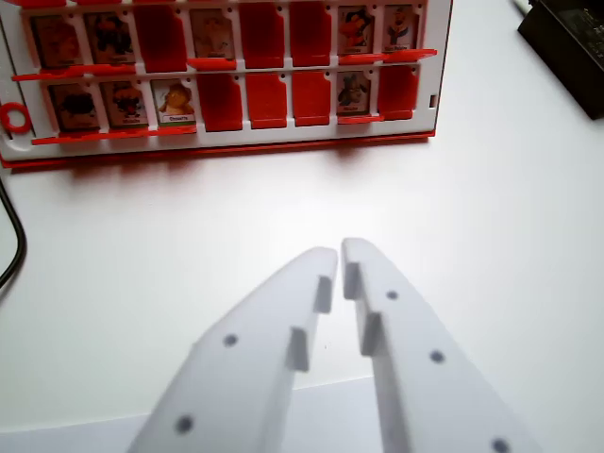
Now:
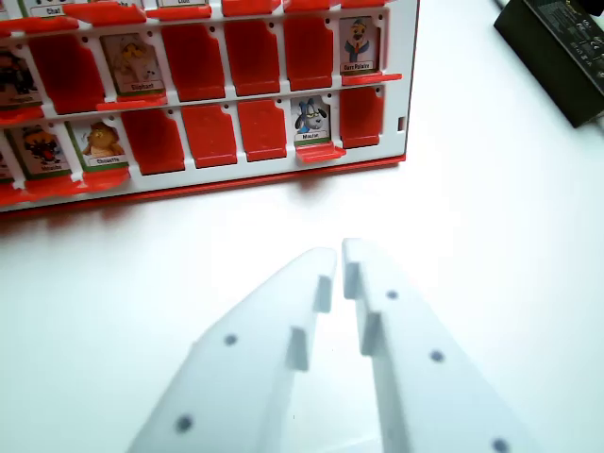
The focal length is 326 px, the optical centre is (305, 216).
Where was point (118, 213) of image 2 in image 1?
[181, 166]
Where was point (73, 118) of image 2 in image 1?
[157, 77]
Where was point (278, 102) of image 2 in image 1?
[327, 75]
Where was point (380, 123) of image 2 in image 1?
[414, 99]
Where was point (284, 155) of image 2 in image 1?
[327, 123]
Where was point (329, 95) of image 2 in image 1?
[371, 71]
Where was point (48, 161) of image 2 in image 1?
[130, 115]
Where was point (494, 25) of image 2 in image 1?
[518, 30]
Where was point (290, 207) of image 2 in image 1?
[329, 170]
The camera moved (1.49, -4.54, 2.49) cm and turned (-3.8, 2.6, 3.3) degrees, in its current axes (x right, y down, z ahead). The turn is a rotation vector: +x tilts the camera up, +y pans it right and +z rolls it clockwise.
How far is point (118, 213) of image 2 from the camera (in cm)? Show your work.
Match in image 1: (181, 166)
Lens distortion: small
Corrected for the turn = (181, 166) rotated by (3.8, -2.6, -3.3) degrees = (159, 150)
Disparity in y = 150 - 213 = -63 px
Pixels from centre = 150 - 216 = -66 px
Depth = (focal length * move down - pixels from centre * move ahead) / disparity = (326 * (-4.54) - (-66) * 2.49) / (-63) = (-1480.04 - (-164.34)) / (-63) = -1315.7 / (-63) = 20.9 cm
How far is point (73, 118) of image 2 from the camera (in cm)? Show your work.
Match in image 1: (157, 77)
Lens distortion: small
Corrected for the turn = (157, 77) rotated by (3.8, -2.6, -3.3) degrees = (125, 57)
Disparity in y = 57 - 118 = -61 px
Pixels from centre = 57 - 216 = -159 px
Depth = (focal length * move down - pixels from centre * move ahead) / disparity = (326 * (-4.54) - (-159) * 2.49) / (-61) = (-1480.04 - (-395.91)) / (-61) = -1084.13 / (-61) = 17.8 cm
